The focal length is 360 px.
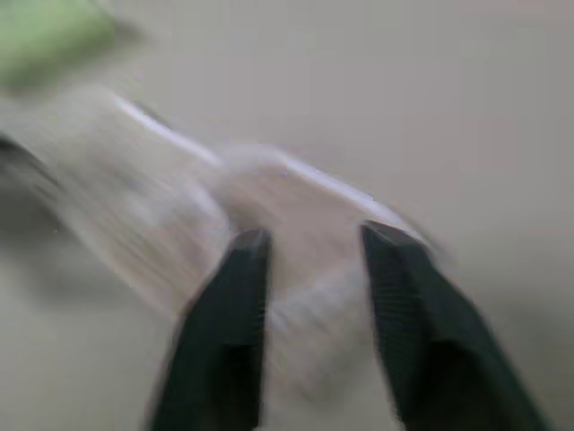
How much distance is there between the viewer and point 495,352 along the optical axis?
5.9 centimetres

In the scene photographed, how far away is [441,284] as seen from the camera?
68 millimetres

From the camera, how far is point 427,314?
0.062m

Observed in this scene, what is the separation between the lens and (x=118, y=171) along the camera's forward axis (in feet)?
0.853

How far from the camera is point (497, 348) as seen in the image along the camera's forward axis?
6.0 centimetres

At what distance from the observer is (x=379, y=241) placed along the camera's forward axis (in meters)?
0.086

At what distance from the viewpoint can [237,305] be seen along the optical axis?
0.066 m

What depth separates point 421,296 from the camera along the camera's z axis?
0.210 ft
